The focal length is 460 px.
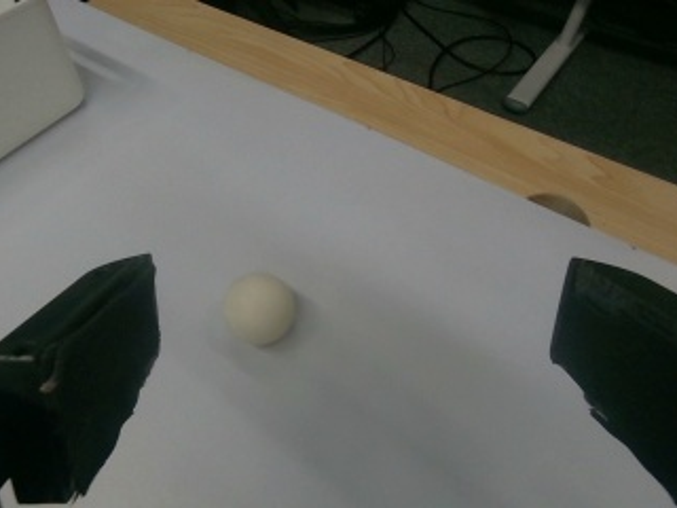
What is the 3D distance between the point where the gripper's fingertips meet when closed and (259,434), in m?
0.16

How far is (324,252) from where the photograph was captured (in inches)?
11.99

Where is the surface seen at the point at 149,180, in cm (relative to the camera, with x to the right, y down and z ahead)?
(-14.1, -5.4, 33.3)

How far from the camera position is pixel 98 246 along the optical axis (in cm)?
30.0

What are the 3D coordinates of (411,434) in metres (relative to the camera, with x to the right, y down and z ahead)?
(0.038, 0.095, 0.243)

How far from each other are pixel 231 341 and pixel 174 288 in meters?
0.05

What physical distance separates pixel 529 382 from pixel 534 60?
1528 millimetres

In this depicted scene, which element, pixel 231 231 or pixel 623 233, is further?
pixel 623 233

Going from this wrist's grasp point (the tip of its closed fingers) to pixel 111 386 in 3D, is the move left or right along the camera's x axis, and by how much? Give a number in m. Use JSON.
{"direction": "left", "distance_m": 0.037}

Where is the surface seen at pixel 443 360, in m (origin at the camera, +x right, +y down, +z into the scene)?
(0.059, 0.061, 0.267)

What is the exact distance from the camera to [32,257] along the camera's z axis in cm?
29.2

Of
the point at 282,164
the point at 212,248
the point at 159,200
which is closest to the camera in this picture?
the point at 212,248

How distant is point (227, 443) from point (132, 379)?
0.18 metres

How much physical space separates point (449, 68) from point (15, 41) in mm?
1396

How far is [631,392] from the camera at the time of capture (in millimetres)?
75

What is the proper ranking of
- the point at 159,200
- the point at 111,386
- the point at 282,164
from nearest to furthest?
the point at 111,386, the point at 159,200, the point at 282,164

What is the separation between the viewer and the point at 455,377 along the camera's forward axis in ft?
0.86

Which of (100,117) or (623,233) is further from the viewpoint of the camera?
(100,117)

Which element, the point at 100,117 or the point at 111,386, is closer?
the point at 111,386

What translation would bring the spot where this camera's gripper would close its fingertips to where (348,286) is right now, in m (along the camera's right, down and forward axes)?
(0.004, 0.014, 0.178)

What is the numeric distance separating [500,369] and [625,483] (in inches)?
2.98

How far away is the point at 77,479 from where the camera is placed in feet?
0.20

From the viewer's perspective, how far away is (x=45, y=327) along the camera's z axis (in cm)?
6.1

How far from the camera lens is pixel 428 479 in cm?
23.2

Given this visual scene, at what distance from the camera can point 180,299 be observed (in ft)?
0.92

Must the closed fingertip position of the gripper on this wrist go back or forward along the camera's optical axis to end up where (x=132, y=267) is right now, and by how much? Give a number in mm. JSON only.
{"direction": "back", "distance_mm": 33}

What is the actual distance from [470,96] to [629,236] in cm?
118.1
